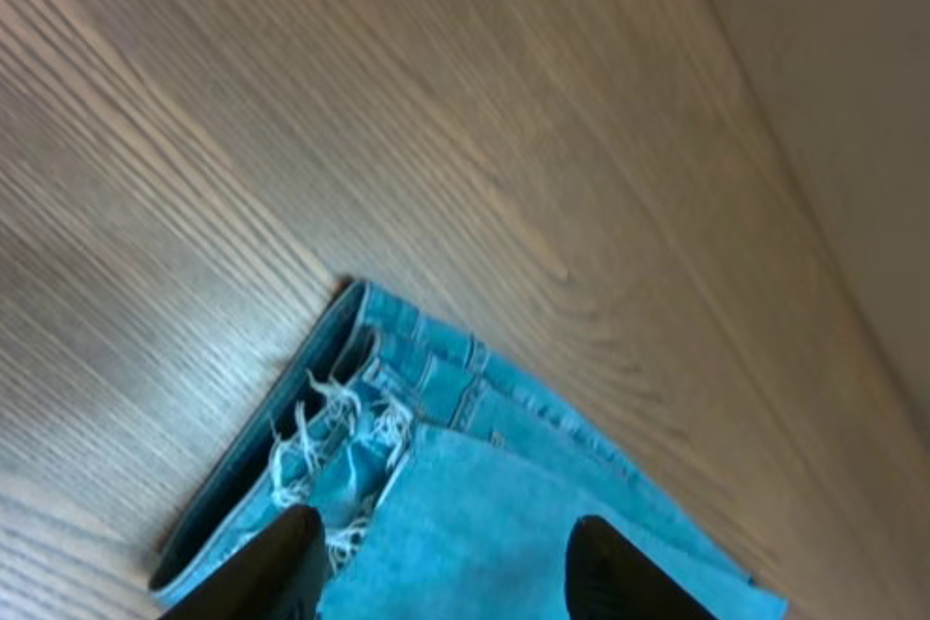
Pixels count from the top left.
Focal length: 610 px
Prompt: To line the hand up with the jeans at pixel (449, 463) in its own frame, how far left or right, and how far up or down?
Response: 0.001 meters to the right; 0.130 meters down

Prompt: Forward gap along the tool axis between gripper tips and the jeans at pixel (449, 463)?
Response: 0.177 meters

